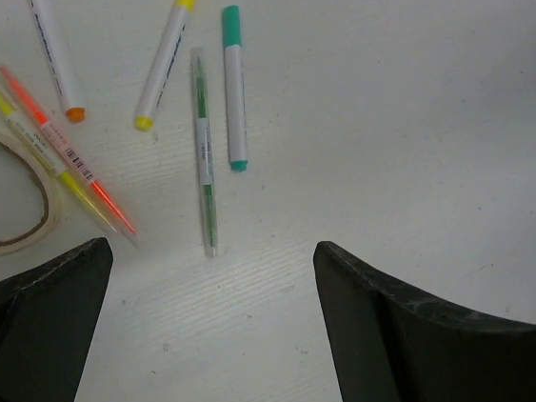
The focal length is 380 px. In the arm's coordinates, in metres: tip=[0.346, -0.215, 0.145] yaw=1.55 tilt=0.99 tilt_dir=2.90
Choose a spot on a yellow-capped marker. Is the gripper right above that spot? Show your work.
Yellow-capped marker: at (156, 92)
Going straight down, the gripper lands at: (164, 240)
Offset right in the image ~ -0.008 m
Offset up in the image ~ 0.104 m
Image right, in the arm's axes = (cos(yaw), sin(yaw)) = (cos(1.55), sin(1.55)) = (0.021, 1.000)
Image up, in the arm's axes = (-sin(yaw), cos(yaw)) = (-1.000, 0.021)
Move = offset right * image right + offset up * image up = -0.008 * (0.021, 1.000) + 0.104 * (-1.000, 0.021) = (-0.104, -0.006) m
Goal = tip + move = (0.346, -0.215) + (-0.104, -0.006) = (0.242, -0.221) m
Distance to move = sqrt((-0.104)**2 + (-0.006)**2) = 0.104 m
Lined up (within 0.02 m)? 0.104 >= 0.02, so no
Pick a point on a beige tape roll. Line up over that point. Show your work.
Beige tape roll: at (4, 246)
Going straight down, the gripper lands at: (164, 240)
Offset right in the image ~ -0.100 m
Offset up in the image ~ -0.002 m
Image right, in the arm's axes = (cos(yaw), sin(yaw)) = (cos(1.55), sin(1.55)) = (0.021, 1.000)
Image up, in the arm's axes = (-sin(yaw), cos(yaw)) = (-1.000, 0.021)
Move = offset right * image right + offset up * image up = -0.100 * (0.021, 1.000) + (-0.002) * (-1.000, 0.021) = (0.000, -0.100) m
Goal = tip + move = (0.346, -0.215) + (0.000, -0.100) = (0.346, -0.315) m
Distance to move = sqrt(0.000**2 + (-0.100)**2) = 0.100 m
Lined up to begin with (within 0.02 m)? 0.100 >= 0.02, so no
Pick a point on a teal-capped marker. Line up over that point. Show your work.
Teal-capped marker: at (232, 33)
Going straight down, the gripper lands at: (164, 240)
Offset right in the image ~ 0.047 m
Offset up in the image ~ 0.154 m
Image right, in the arm's axes = (cos(yaw), sin(yaw)) = (cos(1.55), sin(1.55)) = (0.021, 1.000)
Image up, in the arm's axes = (-sin(yaw), cos(yaw)) = (-1.000, 0.021)
Move = offset right * image right + offset up * image up = 0.047 * (0.021, 1.000) + 0.154 * (-1.000, 0.021) = (-0.153, 0.050) m
Goal = tip + move = (0.346, -0.215) + (-0.153, 0.050) = (0.193, -0.165) m
Distance to move = sqrt((-0.153)**2 + 0.050**2) = 0.161 m
Lined up to begin with (within 0.02 m)? 0.161 >= 0.02, so no
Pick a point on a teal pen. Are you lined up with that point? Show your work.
Teal pen: at (200, 93)
Going straight down, the gripper lands at: (164, 240)
Offset right in the image ~ 0.024 m
Offset up in the image ~ 0.107 m
Image right, in the arm's axes = (cos(yaw), sin(yaw)) = (cos(1.55), sin(1.55)) = (0.021, 1.000)
Image up, in the arm's axes = (-sin(yaw), cos(yaw)) = (-1.000, 0.021)
Move = offset right * image right + offset up * image up = 0.024 * (0.021, 1.000) + 0.107 * (-1.000, 0.021) = (-0.106, 0.026) m
Goal = tip + move = (0.346, -0.215) + (-0.106, 0.026) = (0.240, -0.189) m
Distance to move = sqrt((-0.106)**2 + 0.026**2) = 0.109 m
Lined up (within 0.02 m)? 0.109 >= 0.02, so no
